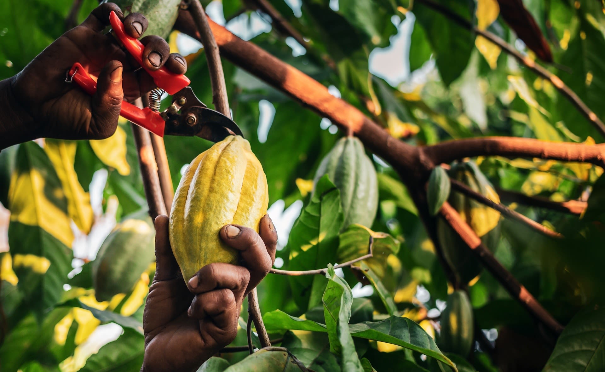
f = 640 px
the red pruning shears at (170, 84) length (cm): 20.1
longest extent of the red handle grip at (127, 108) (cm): 12.4
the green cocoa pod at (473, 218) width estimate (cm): 9.6
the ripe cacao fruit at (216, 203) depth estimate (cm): 60.9
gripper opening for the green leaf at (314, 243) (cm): 6.4
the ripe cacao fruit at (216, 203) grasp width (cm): 8.6
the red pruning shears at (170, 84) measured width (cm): 6.9
